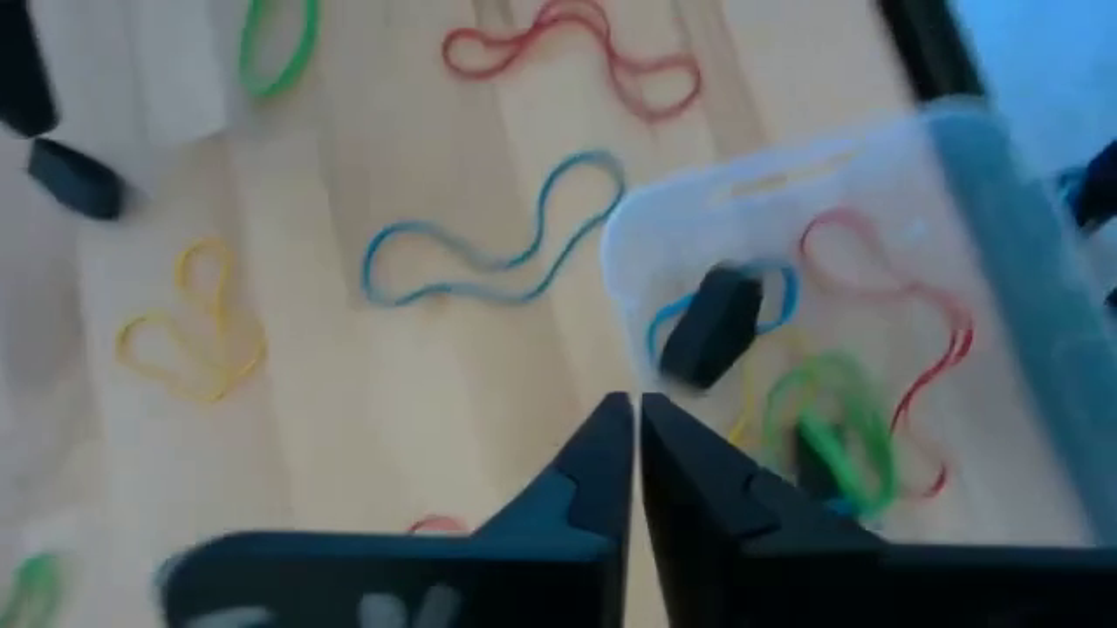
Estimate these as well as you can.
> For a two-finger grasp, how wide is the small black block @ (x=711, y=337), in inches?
1.9 in
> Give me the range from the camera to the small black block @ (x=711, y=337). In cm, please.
21.8 cm
